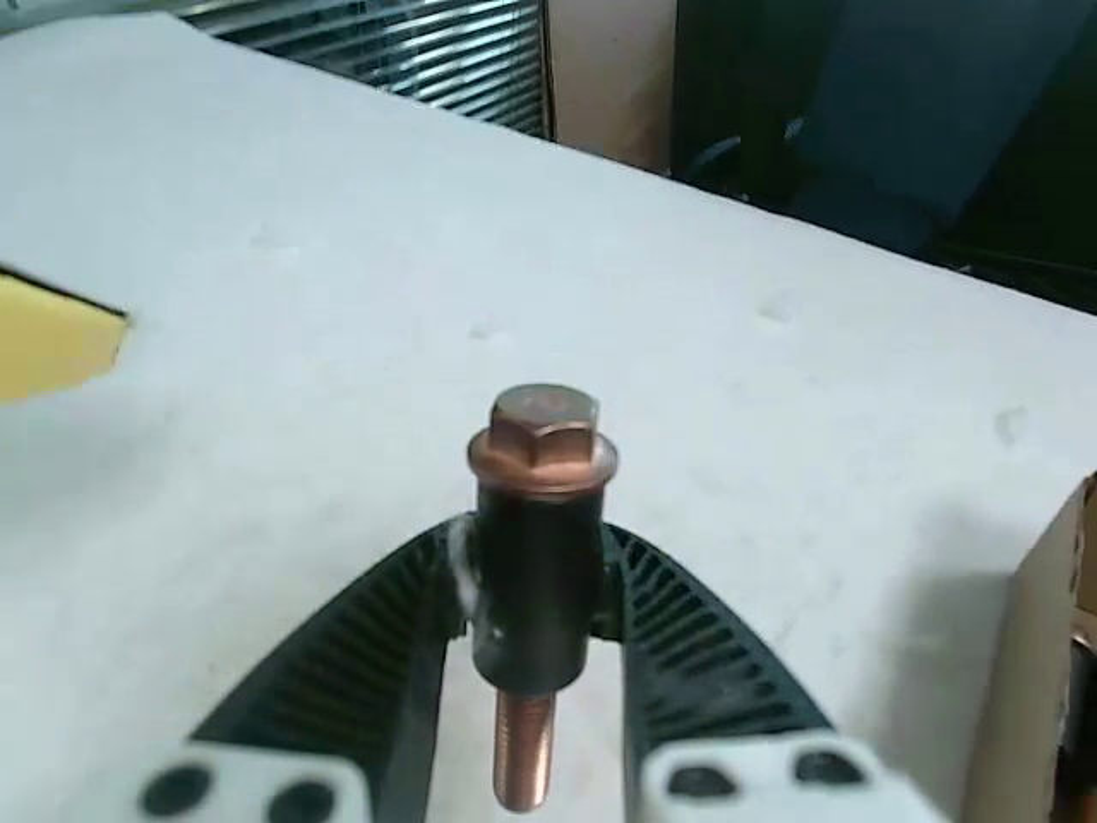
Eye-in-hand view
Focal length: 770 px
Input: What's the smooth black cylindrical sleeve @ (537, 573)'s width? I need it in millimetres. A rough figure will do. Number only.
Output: 18
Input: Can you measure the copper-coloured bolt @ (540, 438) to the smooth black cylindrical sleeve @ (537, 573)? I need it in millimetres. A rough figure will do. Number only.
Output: 22
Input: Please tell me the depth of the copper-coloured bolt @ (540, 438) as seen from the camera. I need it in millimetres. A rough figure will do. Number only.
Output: 106
